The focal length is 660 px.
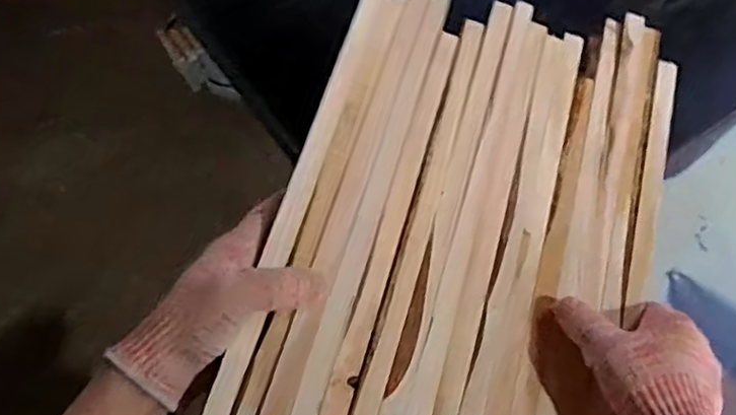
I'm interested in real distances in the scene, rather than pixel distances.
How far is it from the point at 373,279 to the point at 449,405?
109mm

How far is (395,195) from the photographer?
0.527 m

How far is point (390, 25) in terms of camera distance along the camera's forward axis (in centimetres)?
60.1

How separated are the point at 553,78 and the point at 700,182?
0.211m

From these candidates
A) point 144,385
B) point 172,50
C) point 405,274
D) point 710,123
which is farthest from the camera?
point 172,50

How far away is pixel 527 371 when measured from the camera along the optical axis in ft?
1.509

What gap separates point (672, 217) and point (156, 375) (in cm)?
49.0

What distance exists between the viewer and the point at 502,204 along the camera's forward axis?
52.8 cm

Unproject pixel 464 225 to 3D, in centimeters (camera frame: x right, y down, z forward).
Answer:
(7.8, 1.5, 51.8)

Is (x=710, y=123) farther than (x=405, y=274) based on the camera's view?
Yes

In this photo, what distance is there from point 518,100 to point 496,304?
0.193m

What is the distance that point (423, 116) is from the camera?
562mm

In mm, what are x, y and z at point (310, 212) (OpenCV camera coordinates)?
(-41, 5, 514)

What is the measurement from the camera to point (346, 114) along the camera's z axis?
553 millimetres

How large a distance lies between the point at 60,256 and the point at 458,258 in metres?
1.638

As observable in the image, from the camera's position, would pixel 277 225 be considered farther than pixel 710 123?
No

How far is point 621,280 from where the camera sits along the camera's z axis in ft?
1.631

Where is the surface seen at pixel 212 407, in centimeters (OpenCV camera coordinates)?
(-10.0, 13.2, 44.2)

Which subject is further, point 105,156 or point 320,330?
point 105,156

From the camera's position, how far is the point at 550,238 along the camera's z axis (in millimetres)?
515

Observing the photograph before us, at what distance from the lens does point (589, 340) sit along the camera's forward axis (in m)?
0.441

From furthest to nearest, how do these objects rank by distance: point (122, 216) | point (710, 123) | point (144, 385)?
point (122, 216) > point (710, 123) > point (144, 385)

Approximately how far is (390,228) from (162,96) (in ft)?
5.104
